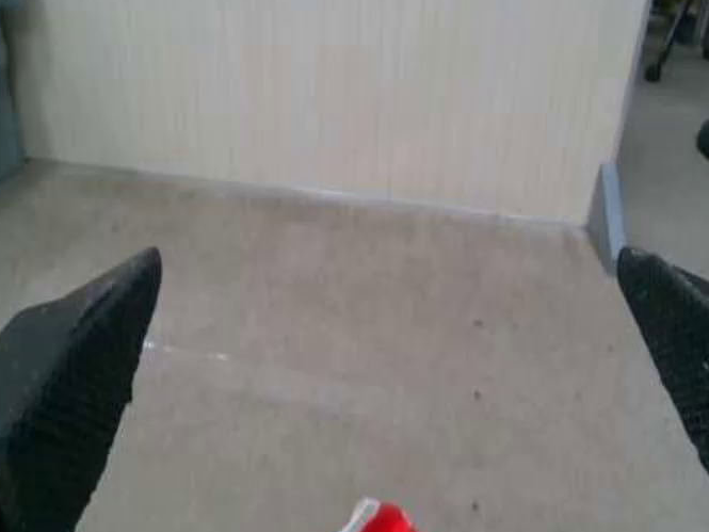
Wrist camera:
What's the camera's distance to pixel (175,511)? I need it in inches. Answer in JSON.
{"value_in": 21.7}
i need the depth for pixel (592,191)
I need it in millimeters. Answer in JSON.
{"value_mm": 1018}
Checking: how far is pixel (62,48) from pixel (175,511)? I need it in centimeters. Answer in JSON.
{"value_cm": 84.9}
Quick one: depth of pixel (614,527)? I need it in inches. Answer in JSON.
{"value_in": 22.1}
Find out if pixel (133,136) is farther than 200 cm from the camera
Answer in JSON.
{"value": false}
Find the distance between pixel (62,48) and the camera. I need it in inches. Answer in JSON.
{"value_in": 41.8}
